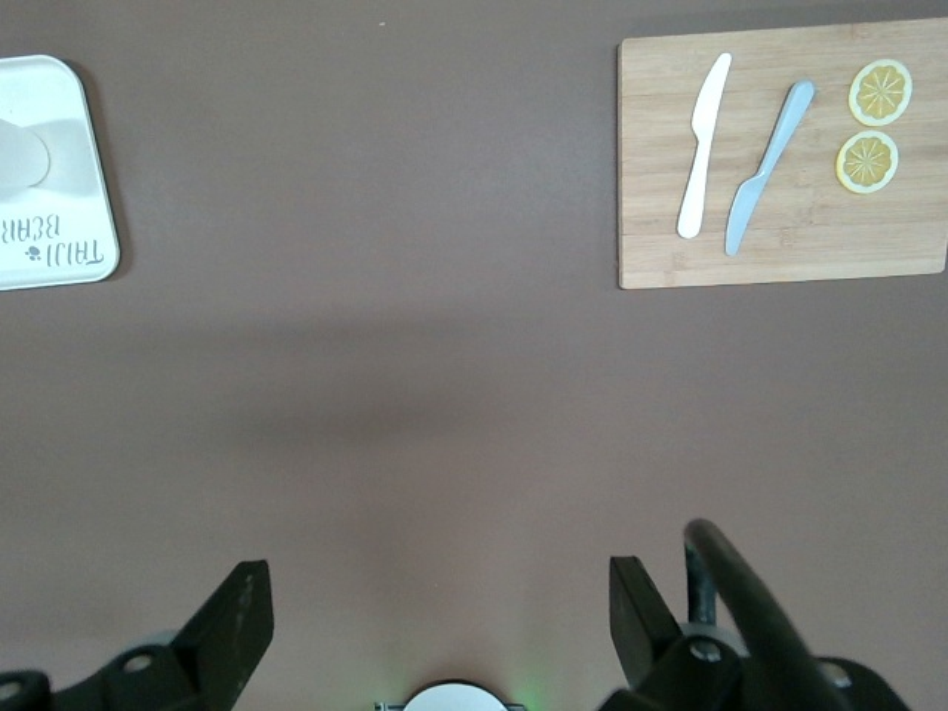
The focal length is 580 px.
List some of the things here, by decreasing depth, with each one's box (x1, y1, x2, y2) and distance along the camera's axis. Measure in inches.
1. white tray: [0, 56, 118, 290], 23.6 in
2. wooden cutting board: [619, 18, 948, 289], 22.7 in
3. lemon slice: [835, 130, 899, 194], 22.0 in
4. white plastic knife: [677, 53, 732, 238], 21.7 in
5. light blue plastic knife: [726, 80, 815, 256], 21.5 in
6. lemon slice: [849, 59, 912, 127], 21.5 in

